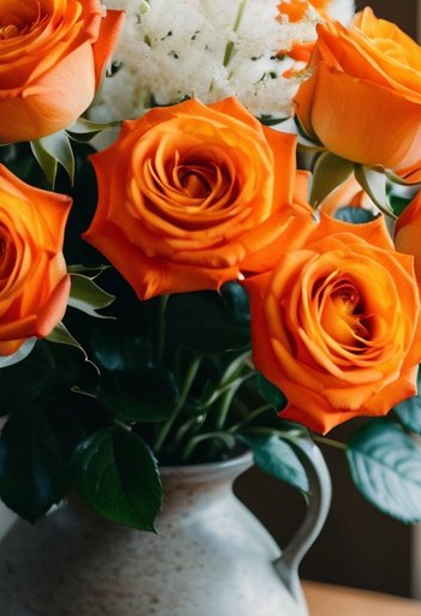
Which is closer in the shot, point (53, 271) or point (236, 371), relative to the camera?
point (53, 271)

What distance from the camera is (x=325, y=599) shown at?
1.20 m

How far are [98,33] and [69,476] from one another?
0.22 m

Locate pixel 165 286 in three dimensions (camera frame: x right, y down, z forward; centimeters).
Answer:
(-2, -1, 64)

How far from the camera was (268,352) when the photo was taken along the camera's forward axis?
0.65m

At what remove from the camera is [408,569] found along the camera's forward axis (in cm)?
167

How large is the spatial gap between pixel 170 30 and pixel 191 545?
0.27 meters

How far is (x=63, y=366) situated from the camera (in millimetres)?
727

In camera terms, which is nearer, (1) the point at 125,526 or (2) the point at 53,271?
(2) the point at 53,271

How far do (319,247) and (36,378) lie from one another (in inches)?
6.4

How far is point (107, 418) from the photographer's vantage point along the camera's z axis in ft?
2.39

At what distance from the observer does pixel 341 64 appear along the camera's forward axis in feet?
2.24

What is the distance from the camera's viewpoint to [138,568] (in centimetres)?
76

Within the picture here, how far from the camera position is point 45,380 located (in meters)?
0.72

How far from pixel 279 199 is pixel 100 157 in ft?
0.28

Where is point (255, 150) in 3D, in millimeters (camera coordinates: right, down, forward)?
(20, -71, 640)

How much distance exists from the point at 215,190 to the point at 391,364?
11 cm

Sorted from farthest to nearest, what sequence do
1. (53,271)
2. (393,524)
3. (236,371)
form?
1. (393,524)
2. (236,371)
3. (53,271)

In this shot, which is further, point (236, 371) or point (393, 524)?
point (393, 524)

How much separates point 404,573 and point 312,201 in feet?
3.40

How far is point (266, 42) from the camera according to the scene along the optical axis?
0.70 meters

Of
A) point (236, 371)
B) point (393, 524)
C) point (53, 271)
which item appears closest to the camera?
point (53, 271)

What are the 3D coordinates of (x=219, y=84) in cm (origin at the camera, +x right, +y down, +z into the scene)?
(0, -11, 70)
